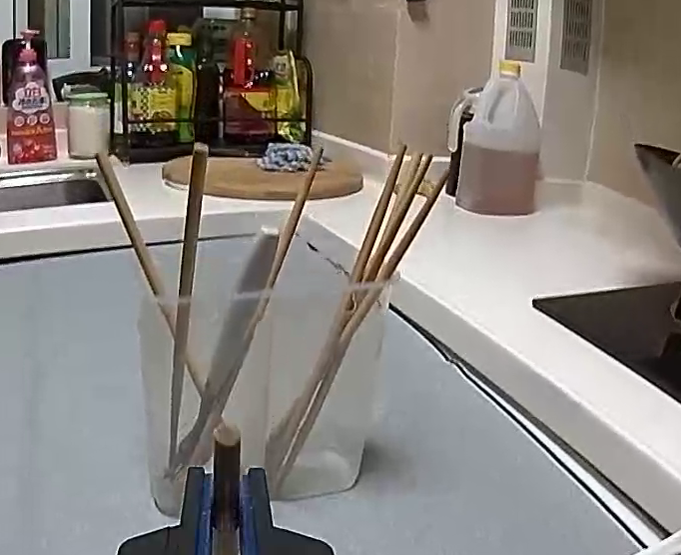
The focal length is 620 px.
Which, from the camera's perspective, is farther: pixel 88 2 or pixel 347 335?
pixel 88 2

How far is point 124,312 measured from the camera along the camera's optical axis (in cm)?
62.2

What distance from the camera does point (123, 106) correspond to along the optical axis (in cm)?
113.5

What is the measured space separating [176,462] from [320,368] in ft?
0.344

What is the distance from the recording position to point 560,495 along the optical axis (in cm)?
41.4

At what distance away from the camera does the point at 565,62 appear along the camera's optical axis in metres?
1.002

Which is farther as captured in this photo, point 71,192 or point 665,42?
point 71,192

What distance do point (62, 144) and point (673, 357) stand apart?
3.971 feet

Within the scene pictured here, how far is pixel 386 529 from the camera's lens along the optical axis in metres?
0.370

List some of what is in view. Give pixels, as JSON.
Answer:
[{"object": "clear holder", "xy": [262, 381]}]

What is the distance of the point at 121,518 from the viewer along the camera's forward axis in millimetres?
347

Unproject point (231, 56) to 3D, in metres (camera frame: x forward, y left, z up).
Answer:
(1.212, 0.213, 0.464)

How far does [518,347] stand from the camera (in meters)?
0.519

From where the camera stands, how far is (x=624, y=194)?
1.040 meters

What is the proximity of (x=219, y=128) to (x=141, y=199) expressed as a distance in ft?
1.390

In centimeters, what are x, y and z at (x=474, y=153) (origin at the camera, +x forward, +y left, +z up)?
(96.3, -22.0, 19.9)

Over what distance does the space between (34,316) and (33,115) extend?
70.6 centimetres

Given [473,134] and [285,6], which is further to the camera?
[285,6]
